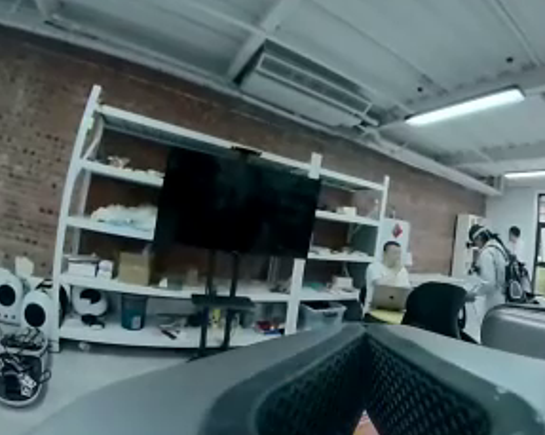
What distance is the point at (105, 133) from the camera at? Answer: About 8.7 feet from the camera.
What distance is the point at (145, 255) from the camera at? Answer: About 7.5 feet from the camera.
What distance is the point at (502, 33) from the camera at? Answer: About 4.5 feet from the camera.
